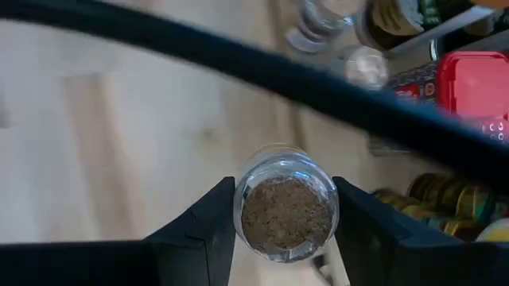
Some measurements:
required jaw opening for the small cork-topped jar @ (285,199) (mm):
38
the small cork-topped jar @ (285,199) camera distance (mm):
87
